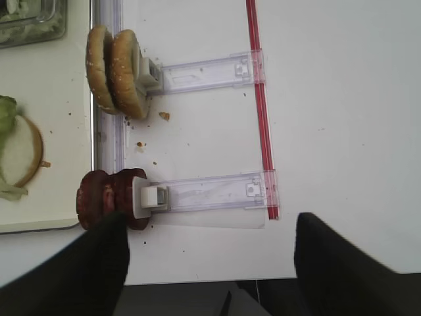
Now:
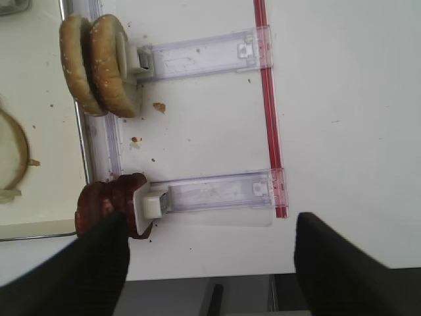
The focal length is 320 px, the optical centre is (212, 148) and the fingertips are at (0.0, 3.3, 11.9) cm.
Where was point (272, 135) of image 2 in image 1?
[265, 140]
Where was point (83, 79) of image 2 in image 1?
[102, 70]
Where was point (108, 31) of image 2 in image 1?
[127, 38]
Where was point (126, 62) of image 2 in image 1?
[139, 69]
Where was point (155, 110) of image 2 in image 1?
[160, 118]
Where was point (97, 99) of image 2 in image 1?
[111, 93]
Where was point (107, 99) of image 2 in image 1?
[119, 93]
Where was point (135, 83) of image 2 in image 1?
[145, 93]
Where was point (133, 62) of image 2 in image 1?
[145, 70]
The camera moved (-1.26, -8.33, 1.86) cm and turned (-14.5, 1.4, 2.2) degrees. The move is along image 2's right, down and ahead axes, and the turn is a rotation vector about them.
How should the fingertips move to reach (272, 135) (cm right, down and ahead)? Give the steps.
In image 1: (265, 140)
Lens distortion: small
With the camera's turn undone = (265, 140) rotated by (14.5, -1.4, -2.2) degrees = (257, 55)
Disparity in y = 55 - 135 = -80 px
Pixels from centre = 55 - 148 = -93 px
Depth = (focal length × move down - pixels from centre × move ahead) / disparity = (320 × (-8.33) - (-93) × 1.86) / (-80) = (-2665.6 - (-172.98)) / (-80) = -2492.62 / (-80) = 31.2 cm
Right of the camera = (x - centre x) × depth / focal length = (272 - 212) × 31.2 / 320 = 5.8 cm
Down from the camera = (y - centre y) × depth / focal length = (135 - 148) × 31.2 / 320 = -1.3 cm
Offset = (right, down, depth) - fingertips = (5.8, -1.3, 31.2) - (0.0, 3.3, 11.9) = (5.8, -4.6, 19.3) cm
Between the fingers? no
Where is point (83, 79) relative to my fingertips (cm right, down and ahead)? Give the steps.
In image 1: (102, 70)
Lens distortion: small
With the camera's turn undone = (102, 70) rotated by (14.5, -1.4, -2.2) degrees = (77, -20)
Disparity in y = -20 - 79 = -99 px
Pixels from centre = -20 - 148 = -168 px
Depth = (focal length × move down - pixels from centre × move ahead) / disparity = (320 × (-8.33) - (-168) × 1.86) / (-99) = (-2665.6 - (-312.48)) / (-99) = -2353.12 / (-99) = 23.8 cm
Right of the camera = (x - centre x) × depth / focal length = (83 - 212) × 23.8 / 320 = -9.6 cm
Down from the camera = (y - centre y) × depth / focal length = (79 - 148) × 23.8 / 320 = -5.1 cm
Offset = (right, down, depth) - fingertips = (-9.6, -5.1, 23.8) - (0.0, 3.3, 11.9) = (-9.6, -8.4, 11.9) cm
Between the fingers? no
